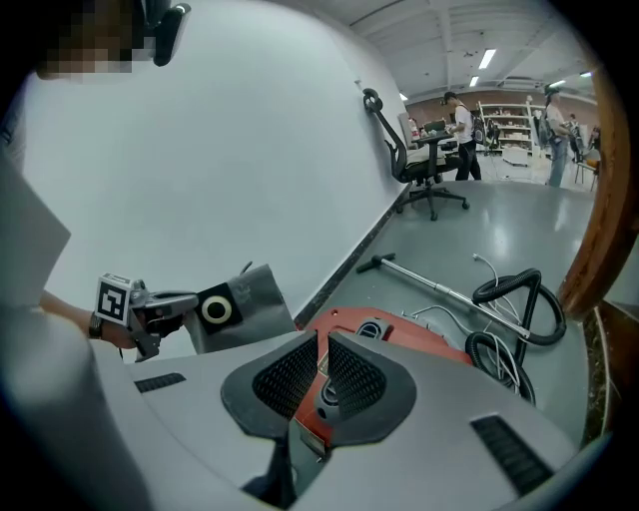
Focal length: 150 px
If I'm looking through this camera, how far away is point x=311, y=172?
About 688 millimetres.

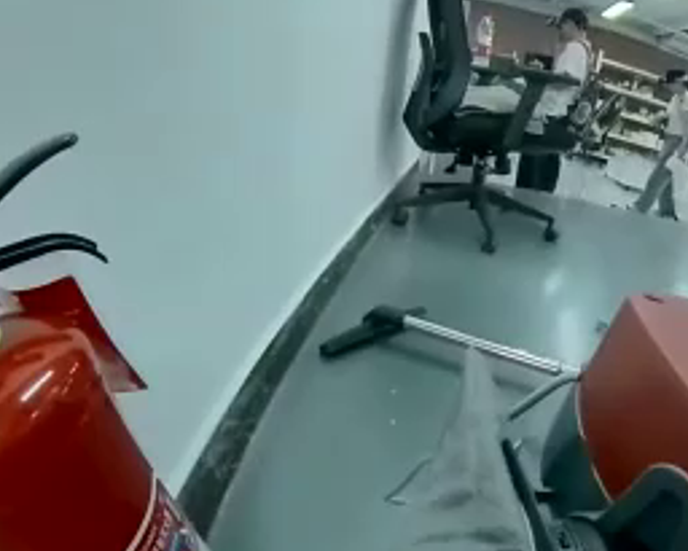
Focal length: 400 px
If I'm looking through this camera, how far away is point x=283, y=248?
About 796 millimetres.

